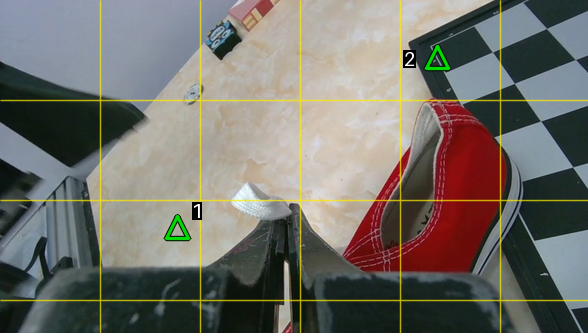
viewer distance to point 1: 36.2 cm
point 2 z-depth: 25.5 cm
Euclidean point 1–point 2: 33.0 cm
